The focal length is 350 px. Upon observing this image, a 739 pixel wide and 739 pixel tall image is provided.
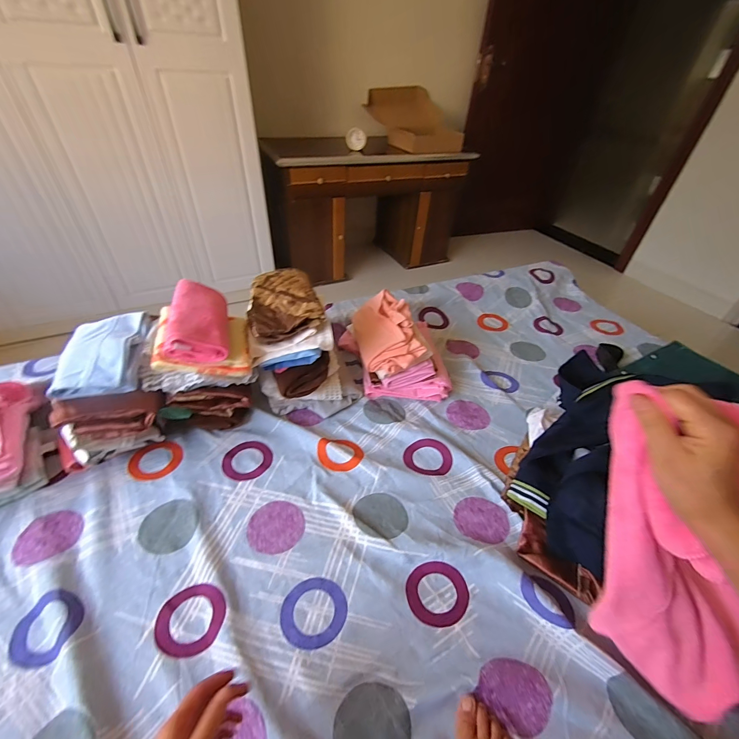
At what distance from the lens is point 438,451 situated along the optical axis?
28.25 inches

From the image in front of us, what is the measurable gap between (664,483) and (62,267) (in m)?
1.83

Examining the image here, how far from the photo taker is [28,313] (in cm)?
137.7

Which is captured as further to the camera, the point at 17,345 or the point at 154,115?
the point at 17,345

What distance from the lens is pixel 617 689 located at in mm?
457

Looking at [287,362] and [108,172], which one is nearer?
[287,362]

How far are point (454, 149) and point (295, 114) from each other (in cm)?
79.2

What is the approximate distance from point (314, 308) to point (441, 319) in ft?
1.71

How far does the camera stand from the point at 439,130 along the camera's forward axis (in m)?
1.75

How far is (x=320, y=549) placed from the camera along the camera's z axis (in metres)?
0.57

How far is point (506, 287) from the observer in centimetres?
116.4

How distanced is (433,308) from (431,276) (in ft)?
3.81

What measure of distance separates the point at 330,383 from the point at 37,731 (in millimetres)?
625

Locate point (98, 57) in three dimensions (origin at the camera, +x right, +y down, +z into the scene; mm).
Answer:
(-827, -952, 1068)

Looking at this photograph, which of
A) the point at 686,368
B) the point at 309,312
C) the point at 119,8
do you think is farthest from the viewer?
the point at 119,8

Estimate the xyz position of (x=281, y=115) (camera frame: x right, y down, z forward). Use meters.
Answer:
(-0.409, -1.181, 1.624)

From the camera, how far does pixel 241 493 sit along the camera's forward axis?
0.64 m

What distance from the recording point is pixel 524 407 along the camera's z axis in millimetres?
830

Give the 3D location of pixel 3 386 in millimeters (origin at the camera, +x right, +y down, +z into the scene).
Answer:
(-733, 33, 701)

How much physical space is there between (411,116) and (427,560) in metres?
2.02

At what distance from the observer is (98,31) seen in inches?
40.62

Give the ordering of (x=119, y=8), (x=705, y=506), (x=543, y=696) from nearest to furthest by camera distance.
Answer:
(x=705, y=506) → (x=543, y=696) → (x=119, y=8)

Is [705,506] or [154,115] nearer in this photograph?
[705,506]
